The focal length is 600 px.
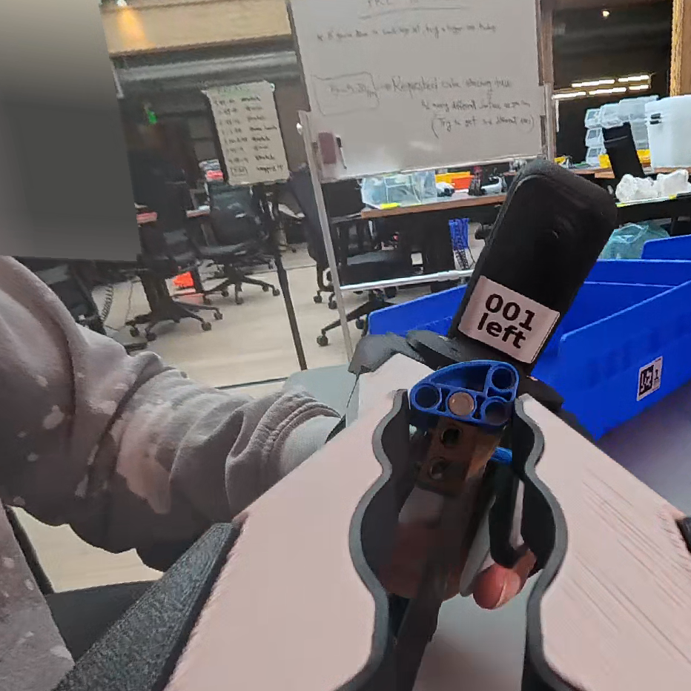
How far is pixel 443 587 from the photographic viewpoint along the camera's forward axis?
0.13 m

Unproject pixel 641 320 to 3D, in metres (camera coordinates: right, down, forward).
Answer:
(0.233, -0.020, 0.439)

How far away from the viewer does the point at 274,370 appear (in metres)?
3.53

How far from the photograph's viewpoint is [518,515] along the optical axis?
13.1cm

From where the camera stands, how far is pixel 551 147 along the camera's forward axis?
8.037ft

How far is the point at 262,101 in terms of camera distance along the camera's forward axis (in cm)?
248.5

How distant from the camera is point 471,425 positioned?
0.421 ft

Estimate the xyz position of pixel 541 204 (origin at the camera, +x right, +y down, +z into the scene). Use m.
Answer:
(0.081, -0.055, 0.241)

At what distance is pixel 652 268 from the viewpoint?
0.59 metres

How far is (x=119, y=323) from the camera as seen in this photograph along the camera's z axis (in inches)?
210.79

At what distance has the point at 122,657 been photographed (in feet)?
0.24
